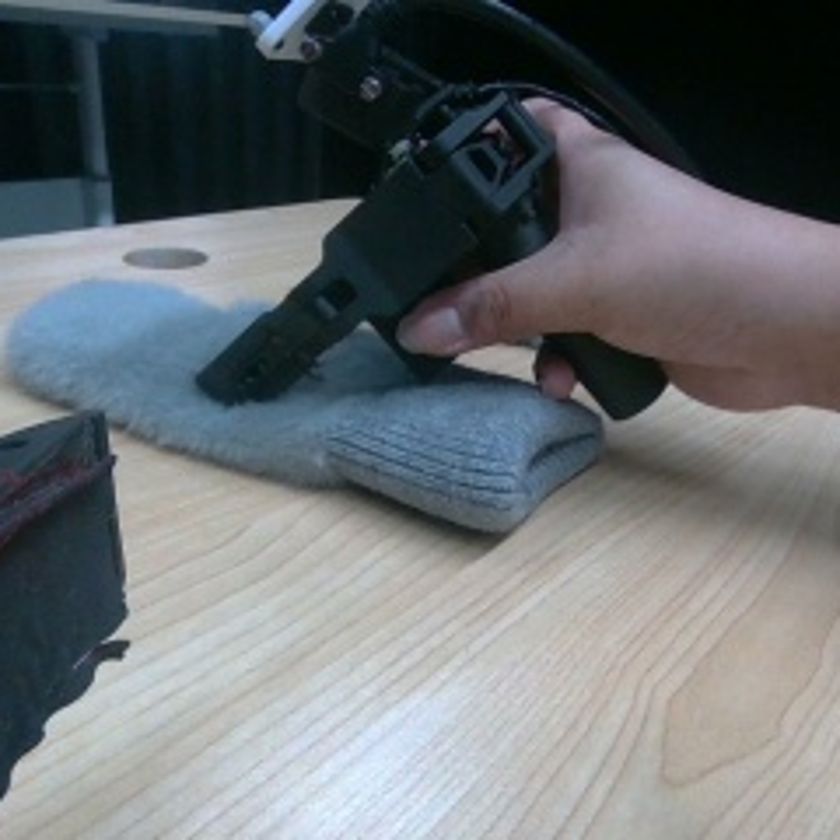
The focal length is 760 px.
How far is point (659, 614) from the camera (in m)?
0.204
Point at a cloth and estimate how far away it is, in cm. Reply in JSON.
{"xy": [460, 446], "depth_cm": 21.9}
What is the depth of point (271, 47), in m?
0.213
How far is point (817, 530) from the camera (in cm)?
24.8
